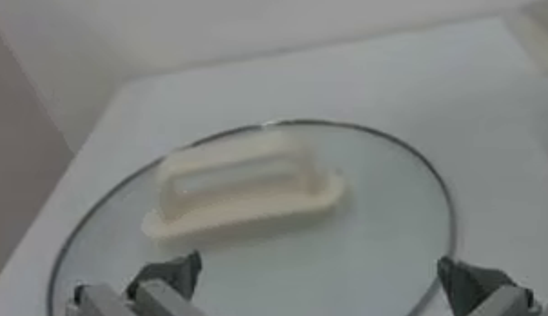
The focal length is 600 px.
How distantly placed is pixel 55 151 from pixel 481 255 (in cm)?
59.8

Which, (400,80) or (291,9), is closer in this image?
(400,80)

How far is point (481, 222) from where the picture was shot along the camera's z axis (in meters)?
0.382

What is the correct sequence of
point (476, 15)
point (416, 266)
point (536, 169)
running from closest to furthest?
1. point (416, 266)
2. point (536, 169)
3. point (476, 15)

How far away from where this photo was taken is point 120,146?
573mm

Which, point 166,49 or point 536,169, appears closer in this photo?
point 536,169

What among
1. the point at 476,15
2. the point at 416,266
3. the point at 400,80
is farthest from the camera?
the point at 476,15

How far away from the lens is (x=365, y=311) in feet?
1.140

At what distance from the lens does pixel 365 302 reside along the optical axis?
1.154 feet

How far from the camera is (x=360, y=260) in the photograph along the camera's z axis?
378mm

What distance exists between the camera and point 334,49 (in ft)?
2.125

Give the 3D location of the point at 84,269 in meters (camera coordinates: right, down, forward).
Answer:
(-0.132, 0.077, 0.428)

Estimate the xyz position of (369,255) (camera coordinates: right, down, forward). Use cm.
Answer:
(6.1, 6.1, 38.0)

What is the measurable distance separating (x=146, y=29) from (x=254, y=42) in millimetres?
127

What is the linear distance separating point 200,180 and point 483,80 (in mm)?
284

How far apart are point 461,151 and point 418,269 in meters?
0.127

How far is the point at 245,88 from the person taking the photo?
62.1cm

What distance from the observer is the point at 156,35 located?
692 mm

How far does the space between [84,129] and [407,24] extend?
1.382ft

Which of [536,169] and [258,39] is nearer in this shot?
[536,169]

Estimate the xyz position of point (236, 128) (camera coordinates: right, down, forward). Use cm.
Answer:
(-3.4, -2.8, 55.3)

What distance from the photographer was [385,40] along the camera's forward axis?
2.093 feet

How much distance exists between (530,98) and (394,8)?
8.55 inches
